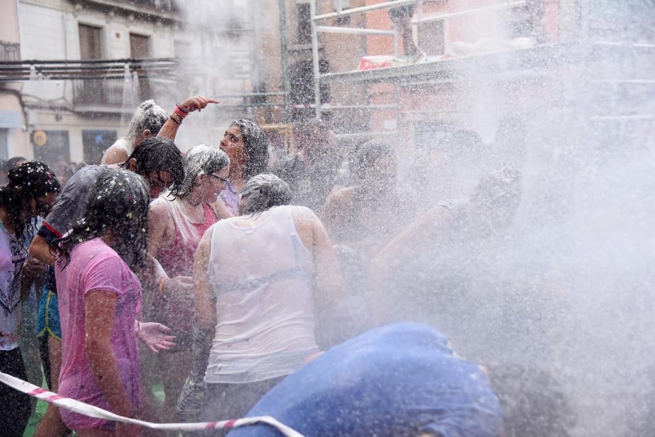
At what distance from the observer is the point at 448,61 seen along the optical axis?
461cm

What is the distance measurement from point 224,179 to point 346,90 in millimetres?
8518

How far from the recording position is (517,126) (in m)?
4.34

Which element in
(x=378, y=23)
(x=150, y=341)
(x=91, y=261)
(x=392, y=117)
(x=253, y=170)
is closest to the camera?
(x=91, y=261)

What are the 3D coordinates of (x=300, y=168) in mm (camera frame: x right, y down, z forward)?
(-202, -375, 4551)

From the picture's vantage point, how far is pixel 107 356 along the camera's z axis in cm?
208

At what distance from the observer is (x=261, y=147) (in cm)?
360

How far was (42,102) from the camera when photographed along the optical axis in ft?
73.0

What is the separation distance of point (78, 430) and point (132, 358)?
0.30 meters

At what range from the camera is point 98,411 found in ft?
6.86

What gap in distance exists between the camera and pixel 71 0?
24.1 meters

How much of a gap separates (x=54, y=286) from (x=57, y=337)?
263 mm

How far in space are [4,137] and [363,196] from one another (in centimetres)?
2120

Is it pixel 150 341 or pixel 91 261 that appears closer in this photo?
pixel 91 261

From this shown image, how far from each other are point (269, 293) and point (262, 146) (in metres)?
1.47

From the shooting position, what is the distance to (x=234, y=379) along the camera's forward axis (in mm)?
2297

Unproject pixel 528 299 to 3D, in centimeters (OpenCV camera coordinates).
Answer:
(93, 38, 283)

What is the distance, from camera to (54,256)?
8.09ft

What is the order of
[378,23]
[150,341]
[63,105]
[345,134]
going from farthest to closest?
[63,105], [378,23], [345,134], [150,341]

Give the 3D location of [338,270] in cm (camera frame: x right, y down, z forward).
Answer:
(5, 21, 246)

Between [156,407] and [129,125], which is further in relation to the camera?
[129,125]

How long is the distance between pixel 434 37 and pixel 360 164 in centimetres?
788

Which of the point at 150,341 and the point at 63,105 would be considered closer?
the point at 150,341
